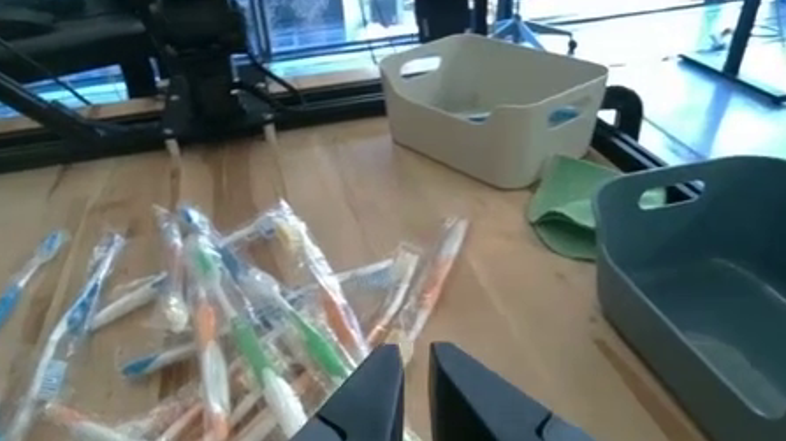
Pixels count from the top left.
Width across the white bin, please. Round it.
Somewhere near 20 cm.
